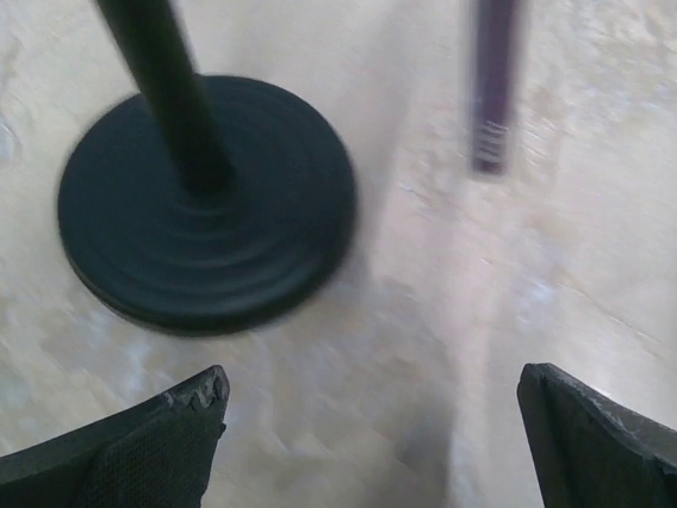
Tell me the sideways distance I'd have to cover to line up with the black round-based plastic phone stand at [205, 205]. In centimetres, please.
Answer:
Left 7.1 centimeters
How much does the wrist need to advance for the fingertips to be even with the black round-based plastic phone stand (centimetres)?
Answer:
7.3 centimeters
